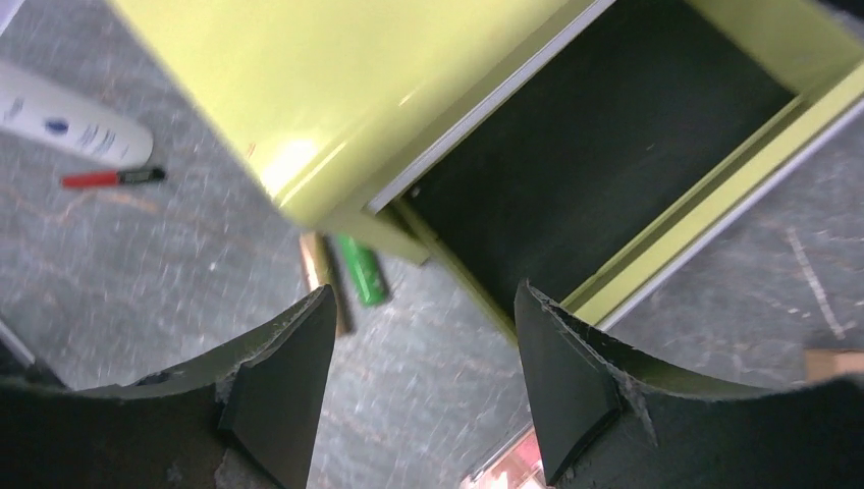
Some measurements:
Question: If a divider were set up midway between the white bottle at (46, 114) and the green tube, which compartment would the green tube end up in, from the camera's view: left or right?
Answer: Right

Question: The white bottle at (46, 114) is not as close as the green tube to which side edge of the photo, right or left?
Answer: Right

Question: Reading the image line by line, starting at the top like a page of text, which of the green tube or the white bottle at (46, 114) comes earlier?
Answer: The white bottle

